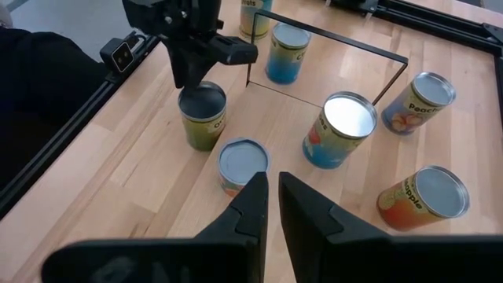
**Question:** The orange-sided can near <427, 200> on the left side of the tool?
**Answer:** no

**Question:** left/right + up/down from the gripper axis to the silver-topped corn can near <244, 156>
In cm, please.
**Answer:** It's 1.8 centimetres to the left and 7.6 centimetres down.

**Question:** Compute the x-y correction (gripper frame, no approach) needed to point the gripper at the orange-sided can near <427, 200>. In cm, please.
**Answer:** The alignment correction needed for the orange-sided can near <427, 200> in the gripper frame is 20.8 centimetres to the right and 12.2 centimetres down.

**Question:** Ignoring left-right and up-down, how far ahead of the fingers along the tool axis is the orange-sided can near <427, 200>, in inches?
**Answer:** Around 6.8 inches forward.

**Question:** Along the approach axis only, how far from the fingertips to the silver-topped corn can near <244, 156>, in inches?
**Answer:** 7.9 inches or so.

